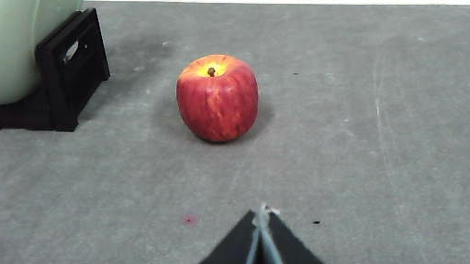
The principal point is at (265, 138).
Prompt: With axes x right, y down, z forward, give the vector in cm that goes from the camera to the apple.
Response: (-3.8, -3.2, 33.4)

